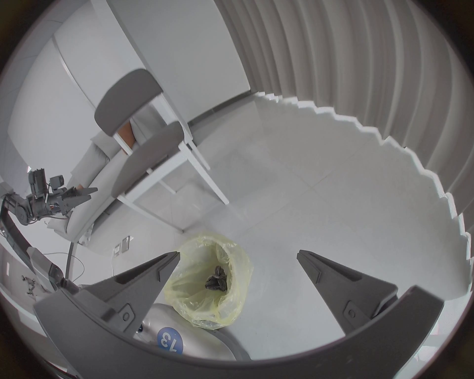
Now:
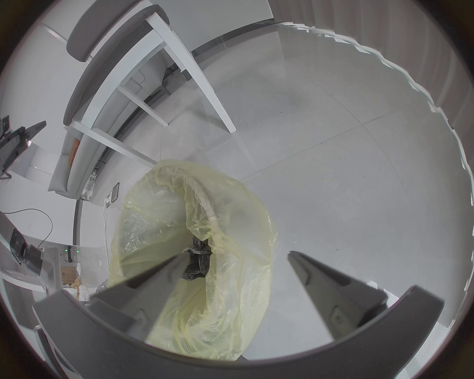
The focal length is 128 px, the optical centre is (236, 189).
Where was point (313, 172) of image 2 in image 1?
[279, 226]
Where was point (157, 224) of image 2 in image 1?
[194, 265]
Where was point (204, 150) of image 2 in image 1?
[208, 216]
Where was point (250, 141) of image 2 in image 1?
[239, 210]
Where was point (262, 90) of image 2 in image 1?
[244, 169]
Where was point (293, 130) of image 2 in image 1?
[265, 201]
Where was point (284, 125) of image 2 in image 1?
[259, 197]
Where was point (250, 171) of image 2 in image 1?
[241, 230]
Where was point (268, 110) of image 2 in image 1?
[249, 186]
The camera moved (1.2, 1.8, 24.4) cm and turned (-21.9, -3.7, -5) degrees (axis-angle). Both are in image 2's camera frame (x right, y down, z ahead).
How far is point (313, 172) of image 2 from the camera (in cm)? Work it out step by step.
Match in image 1: (279, 226)
Lens distortion: too large to triangulate
Depth ≈ 31.2 cm
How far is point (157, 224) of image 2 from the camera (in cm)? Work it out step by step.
Match in image 1: (194, 265)
Lens distortion: too large to triangulate
Depth ≈ 19.9 cm
